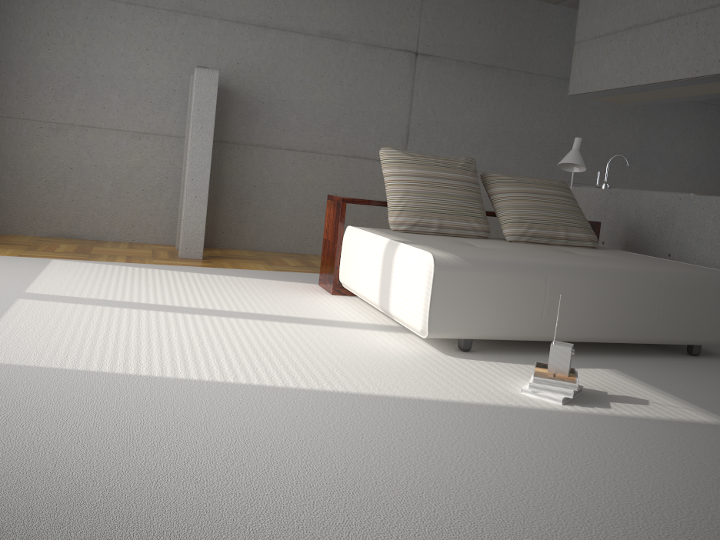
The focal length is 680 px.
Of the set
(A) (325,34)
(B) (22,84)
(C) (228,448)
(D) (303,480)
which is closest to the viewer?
(D) (303,480)

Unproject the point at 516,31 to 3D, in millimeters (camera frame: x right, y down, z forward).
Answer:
(1814, -2765, 7686)

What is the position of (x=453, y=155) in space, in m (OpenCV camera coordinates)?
(1.07, -1.31, 7.69)

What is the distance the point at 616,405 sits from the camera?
117 inches

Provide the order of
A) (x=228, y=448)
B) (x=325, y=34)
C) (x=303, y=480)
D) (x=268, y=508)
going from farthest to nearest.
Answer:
(x=325, y=34)
(x=228, y=448)
(x=303, y=480)
(x=268, y=508)

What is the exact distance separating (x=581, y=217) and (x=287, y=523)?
4.04m

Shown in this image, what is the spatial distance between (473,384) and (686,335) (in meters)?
1.69

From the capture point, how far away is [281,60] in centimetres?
694

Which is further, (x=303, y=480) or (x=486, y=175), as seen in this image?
(x=486, y=175)

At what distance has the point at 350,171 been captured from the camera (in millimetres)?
7351

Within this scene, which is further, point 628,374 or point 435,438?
point 628,374

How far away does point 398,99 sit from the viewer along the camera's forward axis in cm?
739

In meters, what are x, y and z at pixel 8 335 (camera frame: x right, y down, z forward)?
(-1.57, 0.29, 3.09)

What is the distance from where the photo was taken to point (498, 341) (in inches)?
157

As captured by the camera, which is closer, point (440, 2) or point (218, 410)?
point (218, 410)

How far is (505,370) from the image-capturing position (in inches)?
133

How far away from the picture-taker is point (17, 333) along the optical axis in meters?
3.14

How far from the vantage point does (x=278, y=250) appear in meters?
7.25

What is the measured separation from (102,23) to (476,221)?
13.6 feet

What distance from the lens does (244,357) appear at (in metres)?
3.13

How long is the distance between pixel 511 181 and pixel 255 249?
3.05 metres

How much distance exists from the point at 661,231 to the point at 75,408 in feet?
16.1

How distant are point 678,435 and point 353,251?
247 centimetres
